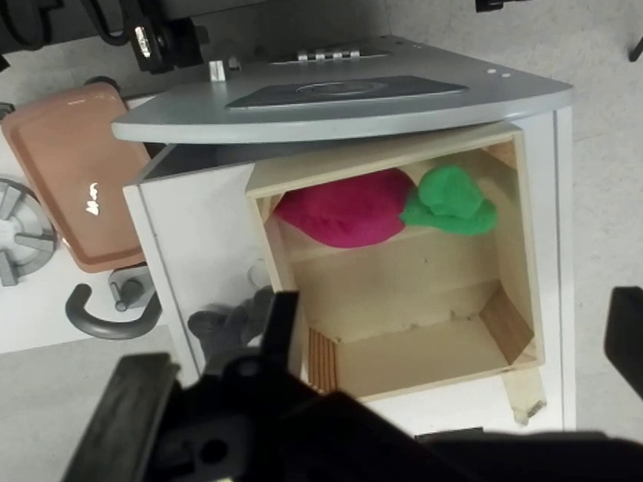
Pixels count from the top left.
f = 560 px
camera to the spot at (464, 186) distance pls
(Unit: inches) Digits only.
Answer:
9.5
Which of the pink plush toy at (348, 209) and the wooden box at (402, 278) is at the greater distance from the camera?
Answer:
wooden box
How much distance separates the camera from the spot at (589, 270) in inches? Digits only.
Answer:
47.2
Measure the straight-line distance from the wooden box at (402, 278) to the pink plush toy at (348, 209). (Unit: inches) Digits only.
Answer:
3.5
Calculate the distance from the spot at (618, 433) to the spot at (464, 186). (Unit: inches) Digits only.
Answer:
54.0
